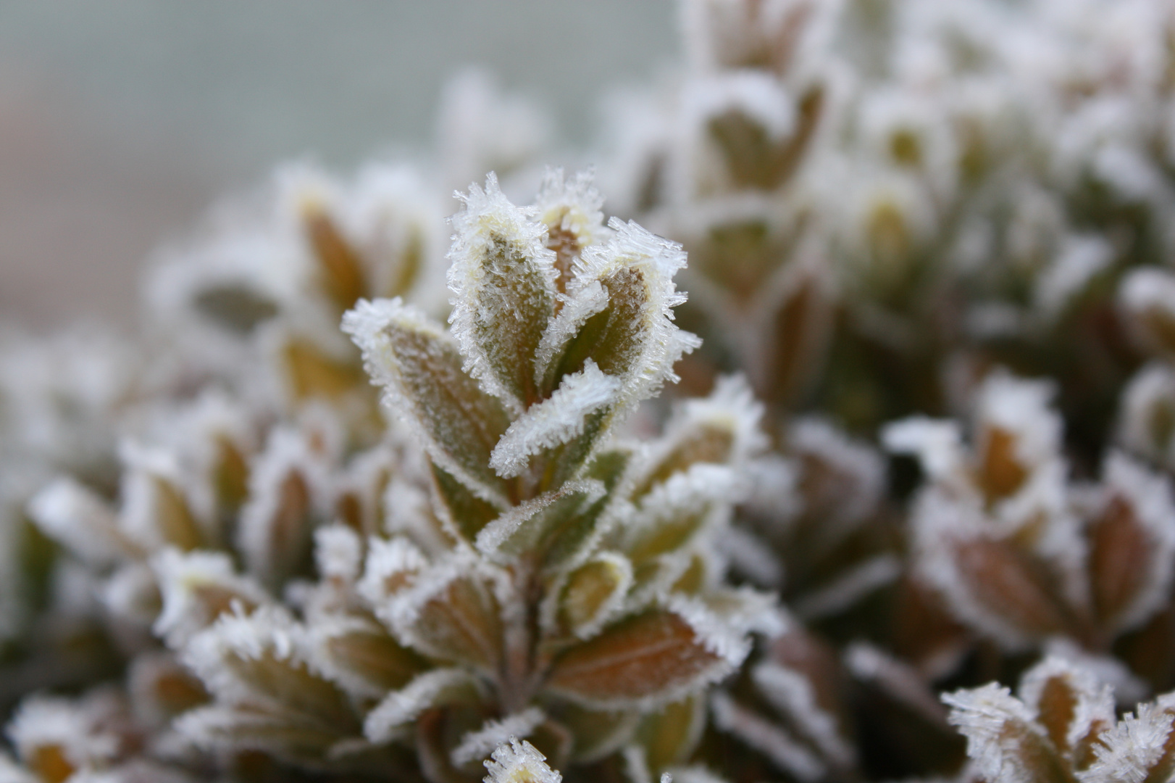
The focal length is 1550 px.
Q: Give the 3D distance separating the rosette of leaves at (x=556, y=496) and the frosted leaf at (x=500, y=291).
A: Approximately 1.4 cm.
Q: Between the rosette of leaves at (x=556, y=496) and the frosted leaf at (x=500, y=291), which object is physically bigger?
A: The rosette of leaves is physically larger.
Q: I'm curious how wide the frosted leaf at (x=500, y=291) is.
A: Somewhere near 0.7 cm.
Q: What's the minimum gripper opening that fits around the brown leaf at (x=636, y=662)?
A: Probably around 0.6 cm.
Q: Across, is the rosette of leaves at (x=556, y=496) bigger than 1 cm?
A: Yes
